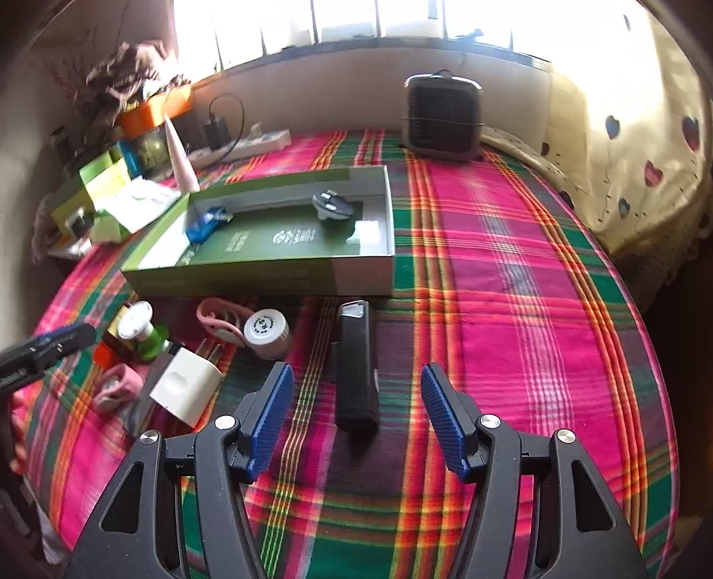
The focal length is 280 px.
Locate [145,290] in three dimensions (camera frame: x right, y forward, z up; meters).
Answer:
(-0.193, 0.200, 0.008)

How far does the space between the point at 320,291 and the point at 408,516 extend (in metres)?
0.15

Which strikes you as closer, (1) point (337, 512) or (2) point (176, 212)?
(1) point (337, 512)

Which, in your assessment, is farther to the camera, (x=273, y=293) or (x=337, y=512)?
(x=273, y=293)

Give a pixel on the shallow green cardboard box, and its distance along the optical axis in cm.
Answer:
(250, 278), 18.1 cm

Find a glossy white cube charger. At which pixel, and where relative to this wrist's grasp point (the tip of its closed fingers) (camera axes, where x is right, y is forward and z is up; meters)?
(187, 385), offset (-0.095, 0.000, -0.013)

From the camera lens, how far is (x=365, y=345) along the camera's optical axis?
0.13 metres

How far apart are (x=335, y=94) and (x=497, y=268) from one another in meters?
0.54

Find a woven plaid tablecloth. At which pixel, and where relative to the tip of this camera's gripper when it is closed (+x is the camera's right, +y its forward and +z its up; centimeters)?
[513,311], offset (10.9, 3.9, 2.7)

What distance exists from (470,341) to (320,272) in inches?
4.11

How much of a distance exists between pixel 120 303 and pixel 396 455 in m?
0.29

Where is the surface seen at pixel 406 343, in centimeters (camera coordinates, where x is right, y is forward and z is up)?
(3.1, 16.2, -2.7)

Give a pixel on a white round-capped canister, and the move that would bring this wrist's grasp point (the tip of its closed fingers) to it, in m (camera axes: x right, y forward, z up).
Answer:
[266,333], offset (-0.052, 0.023, 0.016)

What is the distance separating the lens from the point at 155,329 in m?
0.18

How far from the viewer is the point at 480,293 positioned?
18.2 centimetres

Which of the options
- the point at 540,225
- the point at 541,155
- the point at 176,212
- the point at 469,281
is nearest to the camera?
the point at 469,281

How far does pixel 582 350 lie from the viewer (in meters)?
0.14

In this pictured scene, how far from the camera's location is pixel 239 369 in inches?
6.19

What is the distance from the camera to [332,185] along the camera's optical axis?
27.3cm

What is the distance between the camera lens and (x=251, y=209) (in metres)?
0.29

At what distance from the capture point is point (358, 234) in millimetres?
236

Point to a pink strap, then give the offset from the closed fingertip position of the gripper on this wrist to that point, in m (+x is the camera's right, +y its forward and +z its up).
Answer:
[223, 318], offset (-0.089, 0.041, 0.023)
